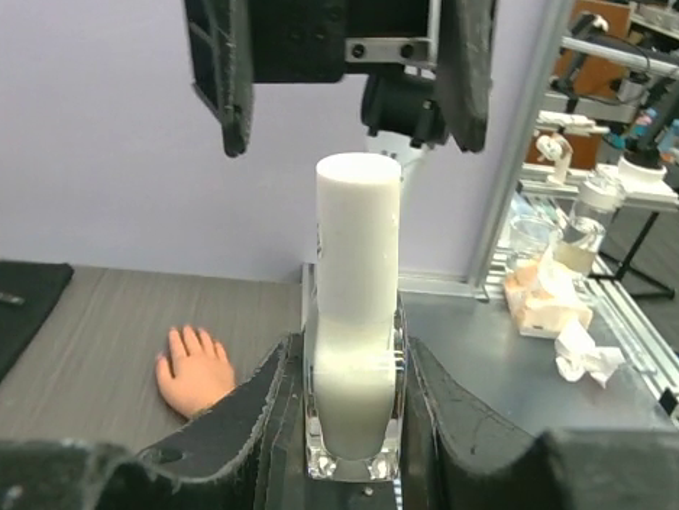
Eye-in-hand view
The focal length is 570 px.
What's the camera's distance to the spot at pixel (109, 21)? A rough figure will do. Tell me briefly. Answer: The camera is 737 millimeters from the spot at pixel (109, 21).
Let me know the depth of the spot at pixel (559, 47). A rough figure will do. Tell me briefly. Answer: That's 754 millimeters.
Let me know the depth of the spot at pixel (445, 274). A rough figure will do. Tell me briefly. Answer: The camera is 959 millimeters from the spot at pixel (445, 274).
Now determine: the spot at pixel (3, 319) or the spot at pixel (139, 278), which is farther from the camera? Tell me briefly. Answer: The spot at pixel (139, 278) sits farther back.
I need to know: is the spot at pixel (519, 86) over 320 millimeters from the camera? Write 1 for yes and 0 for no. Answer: 1
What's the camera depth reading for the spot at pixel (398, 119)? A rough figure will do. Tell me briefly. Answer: It's 558 millimeters away.
